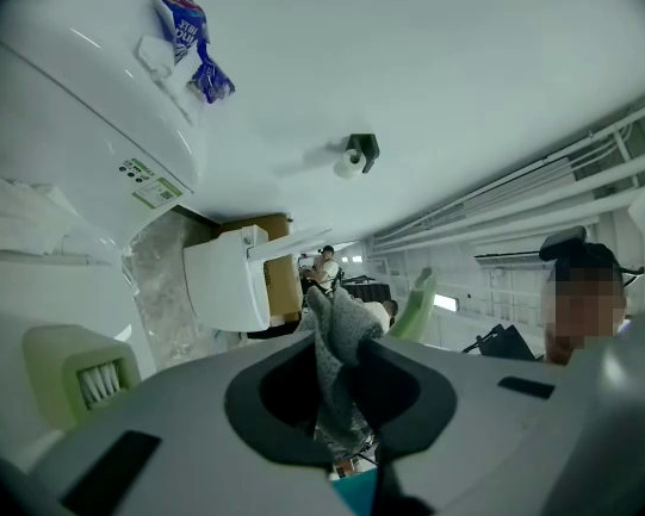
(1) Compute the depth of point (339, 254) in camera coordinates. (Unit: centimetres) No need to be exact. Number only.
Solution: 550
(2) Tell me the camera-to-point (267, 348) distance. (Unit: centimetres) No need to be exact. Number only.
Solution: 8
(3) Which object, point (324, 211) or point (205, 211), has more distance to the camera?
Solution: point (324, 211)
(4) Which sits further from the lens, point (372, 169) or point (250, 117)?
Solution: point (372, 169)
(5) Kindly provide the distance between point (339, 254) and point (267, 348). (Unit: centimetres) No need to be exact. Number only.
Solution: 545
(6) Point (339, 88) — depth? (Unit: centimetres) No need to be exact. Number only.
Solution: 38
